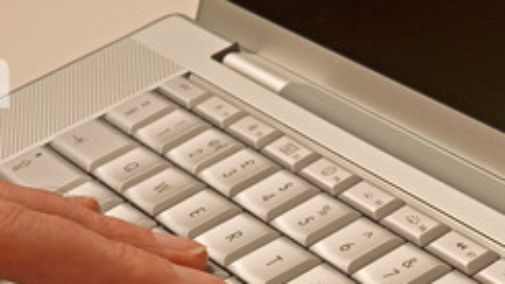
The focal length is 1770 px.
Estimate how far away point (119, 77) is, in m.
0.54
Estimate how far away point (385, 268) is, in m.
0.44
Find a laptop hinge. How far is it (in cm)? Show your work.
Pixel: (259, 71)
Endpoints: (226, 57), (296, 81)
Apparent size = √((296 − 226)² + (81 − 57)²) = 74 px
Real size ≈ 2.2 cm
Distance from the camera = focal length × real size / apparent size = 1770 × 2.2 / 74 = 52.6 cm
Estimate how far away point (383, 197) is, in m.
0.46
